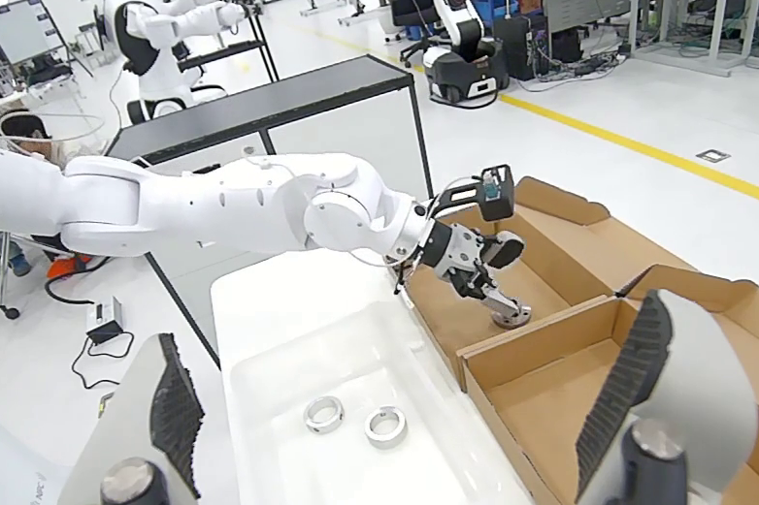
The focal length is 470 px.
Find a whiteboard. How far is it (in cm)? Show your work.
Location: (25, 30)
Opposite edges: (12, 2), (32, 56)
Apparent size = √((32 − 12)² + (56 − 2)²) = 58 px
Physical size ≈ 52.2 cm
Depth = focal length × physical size ÷ apparent size = 470 × 52.2 ÷ 58 = 423.0 cm
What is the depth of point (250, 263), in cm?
119.3
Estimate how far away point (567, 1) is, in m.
3.682
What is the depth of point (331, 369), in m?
0.655
